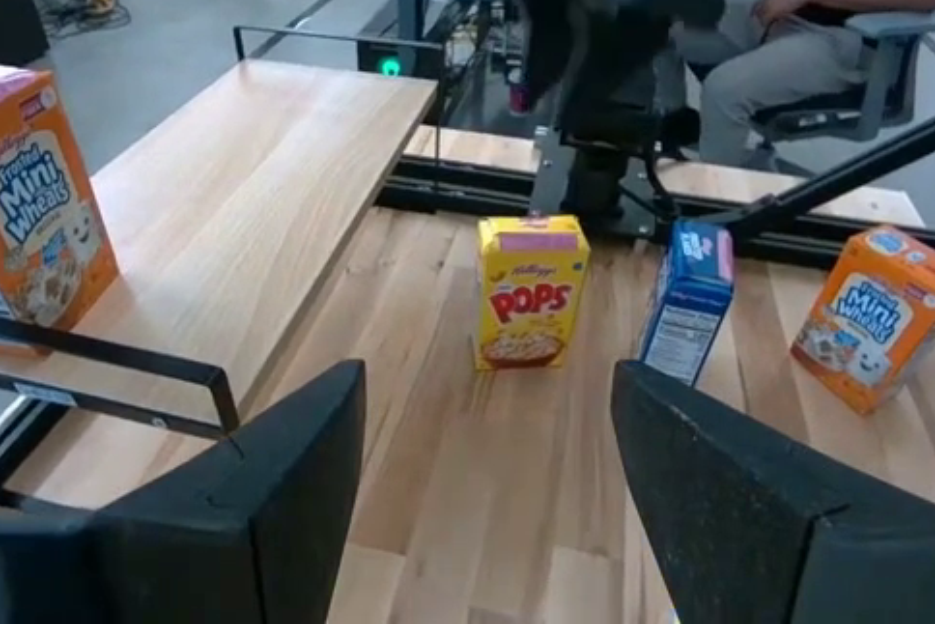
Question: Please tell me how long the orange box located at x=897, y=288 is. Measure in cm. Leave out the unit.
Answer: 12.9

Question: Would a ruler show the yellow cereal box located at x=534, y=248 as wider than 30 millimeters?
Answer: yes

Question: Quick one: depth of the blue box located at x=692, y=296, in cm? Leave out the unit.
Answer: 41.1

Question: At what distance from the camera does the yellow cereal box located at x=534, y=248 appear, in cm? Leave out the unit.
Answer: 43.1

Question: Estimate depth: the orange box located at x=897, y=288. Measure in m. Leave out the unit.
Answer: 0.430

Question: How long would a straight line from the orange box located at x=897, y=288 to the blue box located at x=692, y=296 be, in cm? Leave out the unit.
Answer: 15.3

